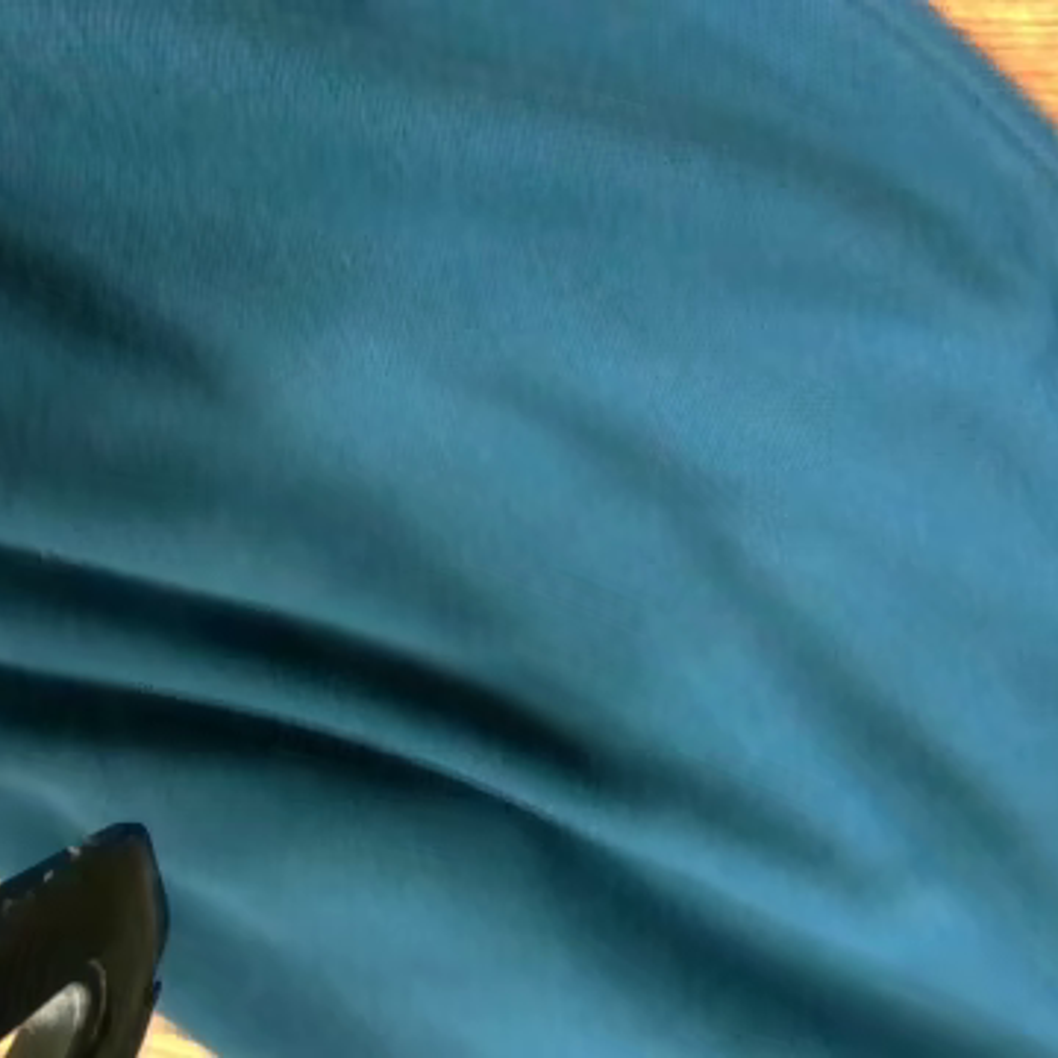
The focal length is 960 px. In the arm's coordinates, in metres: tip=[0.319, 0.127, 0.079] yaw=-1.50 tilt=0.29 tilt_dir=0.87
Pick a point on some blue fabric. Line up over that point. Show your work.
Blue fabric: at (501, 456)
Where the gripper would land: (740, 605)
Offset right in the picture ≈ -0.047 m
Offset up in the picture ≈ 0.026 m
Picture right, in the arm's axes = (cos(yaw), sin(yaw)) = (cos(-1.50), sin(-1.50)) = (0.071, -0.997)
Picture up, in the arm's axes = (-sin(yaw), cos(yaw)) = (0.997, 0.071)
Move = offset right × picture right + offset up × picture up = -0.047 × (0.071, -0.997) + 0.026 × (0.997, 0.071) = (0.023, 0.049) m
Target = tip + move = (0.319, 0.127) + (0.023, 0.049) = (0.342, 0.176) m
Distance to move = √(0.023² + 0.049²) = 0.054 m
Already lined up (within 0.02 m)? 0.054 ≥ 0.02, so no
